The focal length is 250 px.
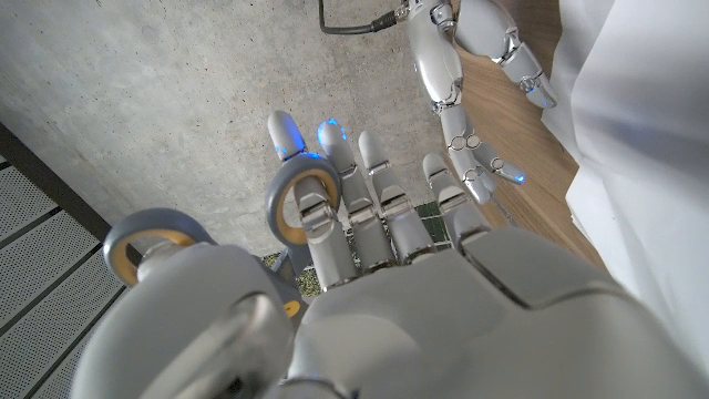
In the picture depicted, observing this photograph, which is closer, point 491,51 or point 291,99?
point 491,51

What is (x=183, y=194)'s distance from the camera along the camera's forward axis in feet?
3.550

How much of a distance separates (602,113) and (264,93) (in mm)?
860

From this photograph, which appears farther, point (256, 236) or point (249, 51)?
point (256, 236)

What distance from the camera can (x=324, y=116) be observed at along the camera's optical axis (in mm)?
886

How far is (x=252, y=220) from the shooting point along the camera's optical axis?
3.780 feet

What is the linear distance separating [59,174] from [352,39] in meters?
1.300

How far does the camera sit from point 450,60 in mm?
242

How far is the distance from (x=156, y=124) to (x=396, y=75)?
0.884 metres

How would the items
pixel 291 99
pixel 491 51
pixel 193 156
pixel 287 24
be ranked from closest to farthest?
pixel 491 51, pixel 287 24, pixel 291 99, pixel 193 156

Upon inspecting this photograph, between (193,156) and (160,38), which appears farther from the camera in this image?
(193,156)

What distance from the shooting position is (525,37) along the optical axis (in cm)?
31.1

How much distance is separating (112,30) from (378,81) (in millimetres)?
841

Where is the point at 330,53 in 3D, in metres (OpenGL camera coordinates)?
(-0.058, 0.440, -0.780)

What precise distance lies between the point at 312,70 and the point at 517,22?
621mm

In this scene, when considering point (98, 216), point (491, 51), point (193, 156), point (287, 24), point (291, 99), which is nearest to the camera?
point (491, 51)

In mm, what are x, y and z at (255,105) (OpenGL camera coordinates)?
(-332, 323, -873)

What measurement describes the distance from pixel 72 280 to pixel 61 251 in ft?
0.397

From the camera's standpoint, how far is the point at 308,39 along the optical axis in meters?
0.760

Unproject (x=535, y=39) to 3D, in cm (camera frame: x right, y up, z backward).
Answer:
(22.3, 18.2, -29.5)

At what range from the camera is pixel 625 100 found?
203 mm

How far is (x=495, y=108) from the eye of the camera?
43.9cm

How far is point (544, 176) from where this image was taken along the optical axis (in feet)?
1.123
